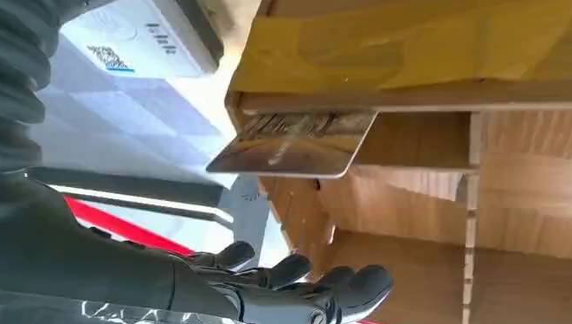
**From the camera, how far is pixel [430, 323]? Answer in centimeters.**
It's about 21.9 cm away.

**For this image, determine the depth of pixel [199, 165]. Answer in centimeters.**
It's roughly 308.1 cm from the lens.

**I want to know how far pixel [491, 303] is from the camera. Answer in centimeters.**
Pixel [491, 303] sits about 21.3 cm away.

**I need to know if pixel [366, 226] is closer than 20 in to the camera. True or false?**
true

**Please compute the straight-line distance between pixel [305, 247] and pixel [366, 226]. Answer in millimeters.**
About 52 mm, straight-line.

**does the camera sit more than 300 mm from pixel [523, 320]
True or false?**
false

